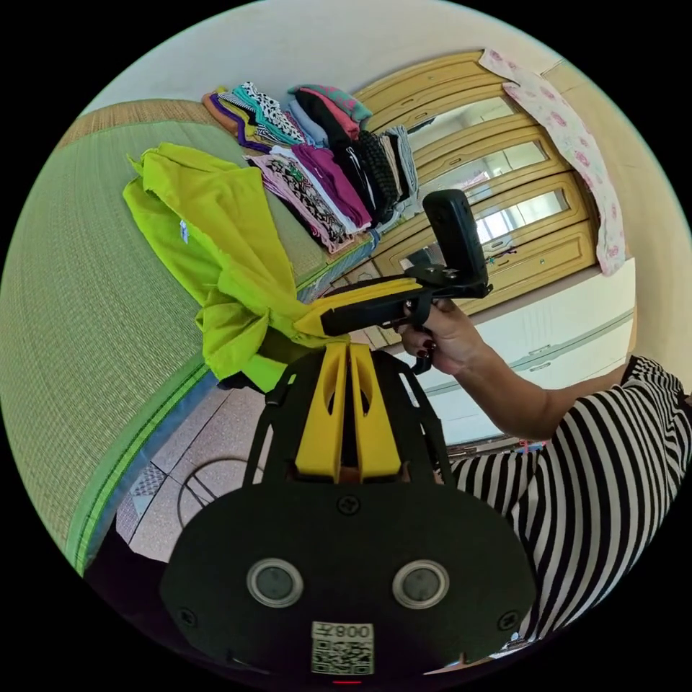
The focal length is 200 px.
From where the picture was taken, point [467, 241] is about 15 cm away.
As the crow flies, point [467, 241] to point [166, 387] is 37 cm.
The estimated depth of point [512, 332] from the camera is 143 cm.
The camera sees point [404, 530] at a depth of 4 cm.
In camera coordinates, point [391, 244] has a depth of 139 cm.
The z-distance from the camera to point [490, 300] is 142 cm.
Point [512, 332] and point [404, 530] sit about 201 cm from each other.
In this image, the depth of point [166, 387] is roughly 19 cm.
